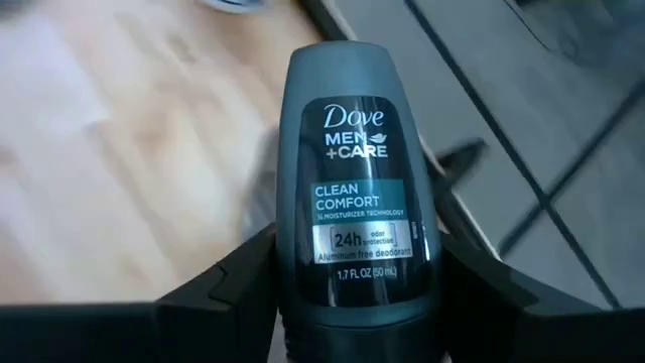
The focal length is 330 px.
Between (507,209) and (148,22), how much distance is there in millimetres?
1804

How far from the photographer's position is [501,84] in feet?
6.450

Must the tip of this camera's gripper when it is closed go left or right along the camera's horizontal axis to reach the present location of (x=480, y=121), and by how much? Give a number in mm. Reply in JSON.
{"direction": "right", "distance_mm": 865}

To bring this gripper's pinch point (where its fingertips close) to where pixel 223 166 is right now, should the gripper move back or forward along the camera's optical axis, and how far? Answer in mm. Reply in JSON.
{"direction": "forward", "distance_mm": 187}

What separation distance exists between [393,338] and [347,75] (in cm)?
6.6

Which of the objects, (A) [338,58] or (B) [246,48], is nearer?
(A) [338,58]

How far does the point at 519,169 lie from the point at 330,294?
6.751 ft

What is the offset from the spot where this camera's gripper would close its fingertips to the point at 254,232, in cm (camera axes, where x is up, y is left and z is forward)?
(-2.5, 6.9, 18.1)

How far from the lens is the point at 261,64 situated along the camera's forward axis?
34.1 cm

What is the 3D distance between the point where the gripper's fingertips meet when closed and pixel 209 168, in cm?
21.4

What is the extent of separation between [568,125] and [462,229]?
91.57 inches

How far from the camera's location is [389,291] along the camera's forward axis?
0.242 ft

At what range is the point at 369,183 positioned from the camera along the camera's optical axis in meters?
0.080

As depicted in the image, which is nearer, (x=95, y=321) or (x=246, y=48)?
(x=95, y=321)

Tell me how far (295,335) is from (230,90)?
284mm

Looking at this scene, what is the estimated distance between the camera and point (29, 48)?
0.262m

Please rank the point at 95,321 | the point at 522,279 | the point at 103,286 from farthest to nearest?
the point at 103,286 > the point at 522,279 > the point at 95,321

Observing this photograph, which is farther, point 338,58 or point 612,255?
point 612,255

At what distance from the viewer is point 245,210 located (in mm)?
293

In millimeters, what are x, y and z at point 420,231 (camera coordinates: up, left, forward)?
(-12, -25, 81)

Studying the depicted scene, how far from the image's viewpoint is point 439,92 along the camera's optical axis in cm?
173.9

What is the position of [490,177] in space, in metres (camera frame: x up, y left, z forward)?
(0.029, -0.882, 1.704)

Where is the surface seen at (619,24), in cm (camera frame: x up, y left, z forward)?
(137.6, -258.3, 282.4)

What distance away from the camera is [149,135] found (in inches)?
10.98

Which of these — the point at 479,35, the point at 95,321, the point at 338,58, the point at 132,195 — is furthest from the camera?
the point at 479,35

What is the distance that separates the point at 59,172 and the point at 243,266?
25.2 cm

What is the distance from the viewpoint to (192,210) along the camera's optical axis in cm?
27.6
